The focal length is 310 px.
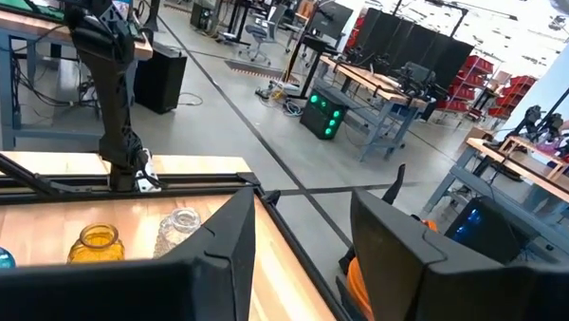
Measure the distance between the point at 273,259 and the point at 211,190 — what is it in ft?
0.842

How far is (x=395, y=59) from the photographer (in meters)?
4.274

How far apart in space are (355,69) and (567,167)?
2.085 m

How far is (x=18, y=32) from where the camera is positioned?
1.321 meters

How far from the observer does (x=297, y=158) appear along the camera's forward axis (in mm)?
3033

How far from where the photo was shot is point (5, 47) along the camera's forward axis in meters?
1.352

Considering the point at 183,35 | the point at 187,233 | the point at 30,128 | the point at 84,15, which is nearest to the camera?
the point at 187,233

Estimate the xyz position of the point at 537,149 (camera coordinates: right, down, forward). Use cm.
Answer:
(200.9, -8.7, 250.4)

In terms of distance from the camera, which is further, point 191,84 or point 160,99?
point 191,84

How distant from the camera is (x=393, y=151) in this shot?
4.075 m

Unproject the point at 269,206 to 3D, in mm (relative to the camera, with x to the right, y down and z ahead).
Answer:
(-42, 130, 886)

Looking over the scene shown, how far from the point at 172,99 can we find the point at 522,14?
486.0 centimetres

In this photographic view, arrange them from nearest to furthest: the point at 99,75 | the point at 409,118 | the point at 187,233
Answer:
the point at 187,233, the point at 99,75, the point at 409,118

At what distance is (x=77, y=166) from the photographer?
29.26 inches

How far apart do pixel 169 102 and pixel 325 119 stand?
5.535 ft

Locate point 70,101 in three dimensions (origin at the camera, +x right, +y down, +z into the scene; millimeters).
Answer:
(-1421, -394, 2002)

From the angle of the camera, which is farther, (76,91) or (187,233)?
(76,91)

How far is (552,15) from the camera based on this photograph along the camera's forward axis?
4276 millimetres

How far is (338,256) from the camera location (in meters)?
2.085

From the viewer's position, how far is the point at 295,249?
780mm

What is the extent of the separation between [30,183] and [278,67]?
4842 mm

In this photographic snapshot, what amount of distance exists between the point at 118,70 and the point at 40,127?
1631 millimetres
